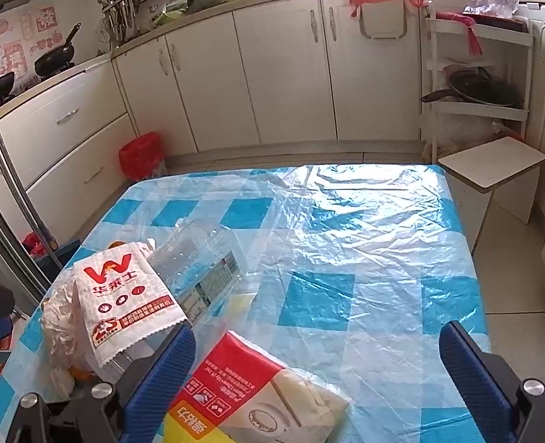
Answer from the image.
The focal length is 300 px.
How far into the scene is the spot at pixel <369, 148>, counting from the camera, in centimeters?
around 125.7 centimeters
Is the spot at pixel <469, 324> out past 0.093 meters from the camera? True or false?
true
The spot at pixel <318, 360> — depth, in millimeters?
around 193 millimeters
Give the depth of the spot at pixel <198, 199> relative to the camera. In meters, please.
around 0.408 meters
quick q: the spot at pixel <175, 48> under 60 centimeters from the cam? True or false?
false
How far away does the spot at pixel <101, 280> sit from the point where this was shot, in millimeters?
around 215 millimeters
